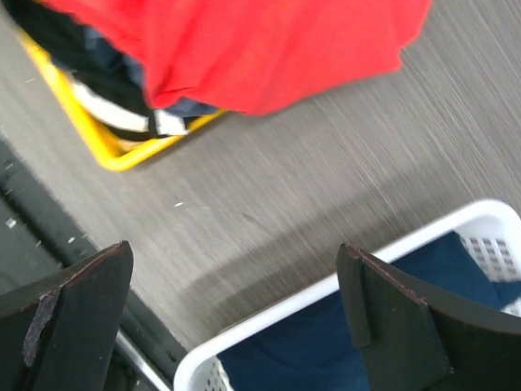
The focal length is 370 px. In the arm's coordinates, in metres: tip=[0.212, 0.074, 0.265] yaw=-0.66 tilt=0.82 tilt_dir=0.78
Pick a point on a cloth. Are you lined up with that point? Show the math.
Cloth: at (298, 375)
Going straight down, the gripper lands at: (208, 212)
Error right in the image ~ 0.071 m
Error up in the image ~ -0.132 m
Image right, in the arm's axes = (cos(yaw), sin(yaw)) = (cos(-0.66), sin(-0.66)) = (0.790, -0.613)
Image up, in the arm's axes = (-sin(yaw), cos(yaw)) = (0.613, 0.790)
Move = error right * image right + error up * image up = 0.071 * (0.790, -0.613) + (-0.132) * (0.613, 0.790) = (-0.025, -0.148) m
Target = tip + move = (0.212, 0.074) + (-0.025, -0.148) = (0.187, -0.074) m
Distance to move = sqrt((-0.025)**2 + (-0.148)**2) = 0.150 m
Lined up (within 0.02 m)? 0.150 >= 0.02, so no
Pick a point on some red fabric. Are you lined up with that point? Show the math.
Red fabric: at (246, 49)
Going straight down, the gripper lands at: (208, 212)
Error right in the image ~ 0.022 m
Error up in the image ~ 0.126 m
Image right, in the arm's axes = (cos(yaw), sin(yaw)) = (cos(-0.66), sin(-0.66)) = (0.790, -0.613)
Image up, in the arm's axes = (-sin(yaw), cos(yaw)) = (0.613, 0.790)
Move = error right * image right + error up * image up = 0.022 * (0.790, -0.613) + 0.126 * (0.613, 0.790) = (0.095, 0.086) m
Target = tip + move = (0.212, 0.074) + (0.095, 0.086) = (0.307, 0.160) m
Distance to move = sqrt(0.095**2 + 0.086**2) = 0.128 m
Lined up (within 0.02 m)? 0.128 >= 0.02, so no
